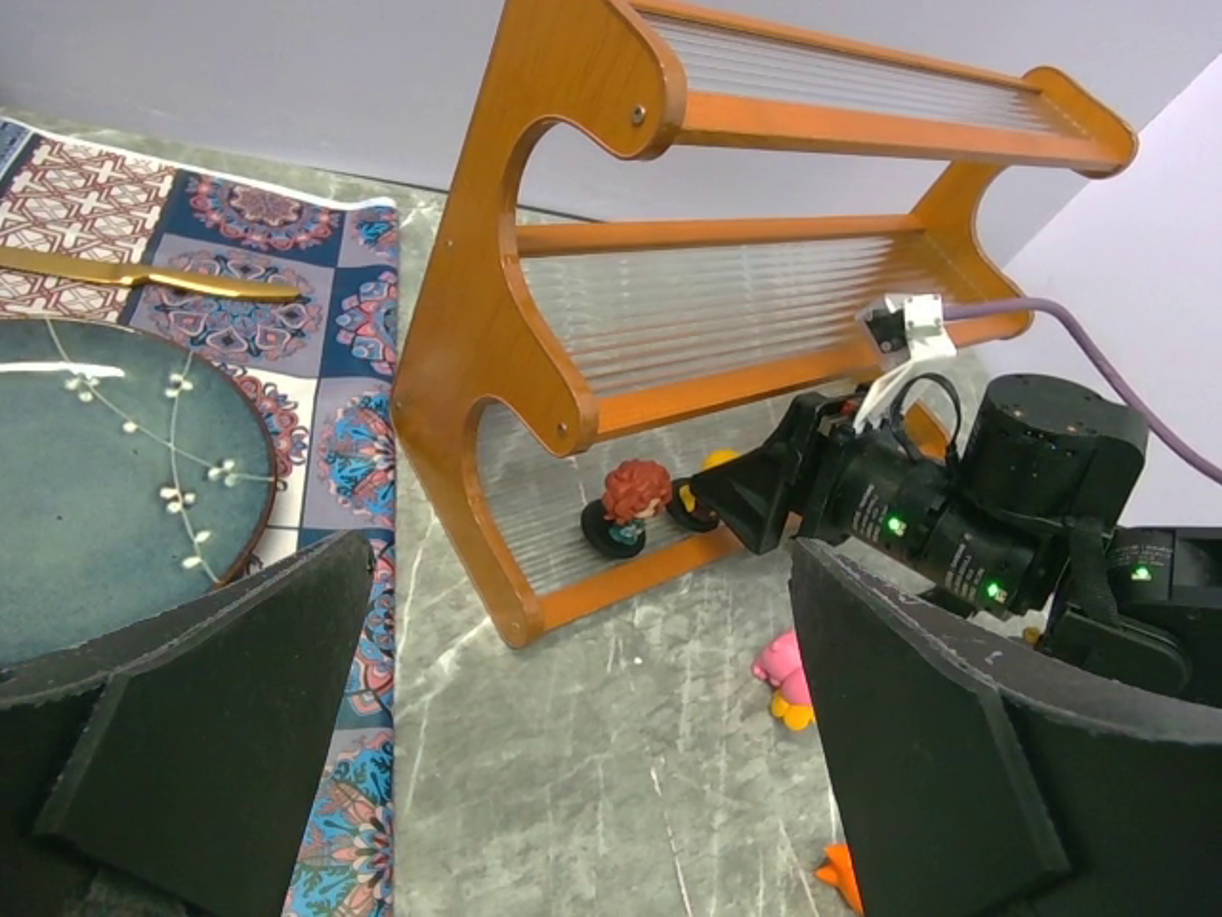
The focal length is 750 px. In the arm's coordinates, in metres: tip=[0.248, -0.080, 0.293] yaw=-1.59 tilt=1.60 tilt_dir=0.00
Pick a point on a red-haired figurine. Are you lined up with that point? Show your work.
Red-haired figurine: at (638, 486)
Spot straight below the gripper: (357, 865)
Offset right in the image ~ 0.111 m
Offset up in the image ~ 0.210 m
Image right, in the arm's axes = (cos(yaw), sin(yaw)) = (cos(-1.59), sin(-1.59)) = (-0.019, -1.000)
Image up, in the arm's axes = (-sin(yaw), cos(yaw)) = (1.000, -0.019)
Move = offset right * image right + offset up * image up = 0.111 * (-0.019, -1.000) + 0.210 * (1.000, -0.019) = (0.208, -0.115) m
New position = tip + move = (0.248, -0.080) + (0.208, -0.115) = (0.456, -0.195) m
Length of the move = sqrt(0.208**2 + (-0.115)**2) = 0.238 m
Lined up (within 0.02 m)? 0.238 >= 0.02, so no
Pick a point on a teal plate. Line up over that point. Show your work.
Teal plate: at (138, 459)
Spot straight below the gripper: (357, 865)
Offset right in the image ~ -0.164 m
Offset up in the image ~ 0.183 m
Image right, in the arm's axes = (cos(yaw), sin(yaw)) = (cos(-1.59), sin(-1.59)) = (-0.019, -1.000)
Image up, in the arm's axes = (-sin(yaw), cos(yaw)) = (1.000, -0.019)
Move = offset right * image right + offset up * image up = -0.164 * (-0.019, -1.000) + 0.183 * (1.000, -0.019) = (0.186, 0.161) m
New position = tip + move = (0.248, -0.080) + (0.186, 0.161) = (0.434, 0.081) m
Length of the move = sqrt(0.186**2 + 0.161**2) = 0.246 m
Already lined up (within 0.02 m)? 0.246 >= 0.02, so no
